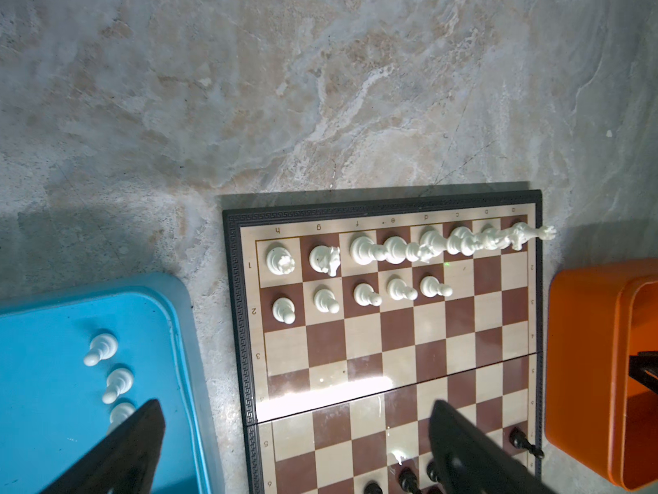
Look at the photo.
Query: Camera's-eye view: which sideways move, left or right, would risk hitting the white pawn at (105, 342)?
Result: left
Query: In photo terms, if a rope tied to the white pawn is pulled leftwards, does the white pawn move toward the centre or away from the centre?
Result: away from the centre
